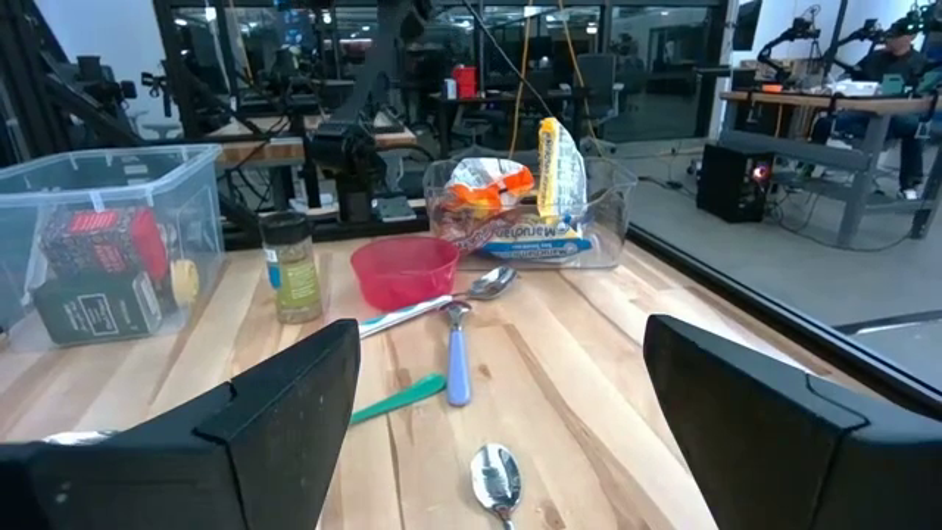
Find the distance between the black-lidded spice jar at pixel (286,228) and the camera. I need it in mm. The black-lidded spice jar at pixel (286,228) sits about 451 millimeters away.
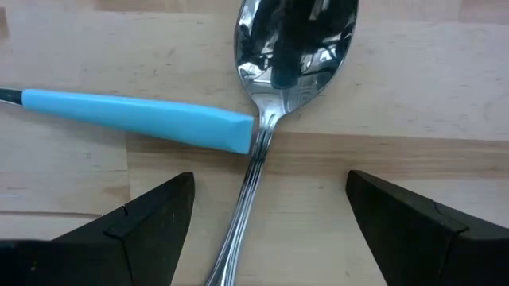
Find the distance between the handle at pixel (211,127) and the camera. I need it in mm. The handle at pixel (211,127) sits about 98 millimeters away.
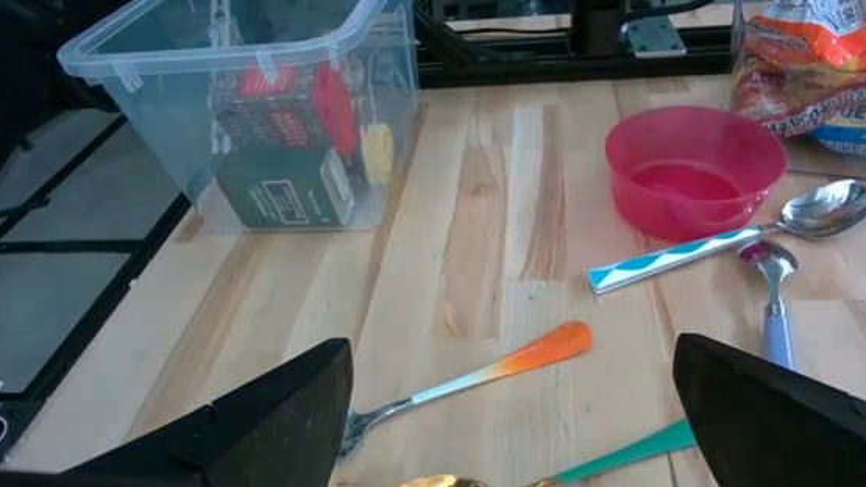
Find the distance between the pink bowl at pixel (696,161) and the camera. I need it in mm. The pink bowl at pixel (696,161) sits about 402 millimeters away.
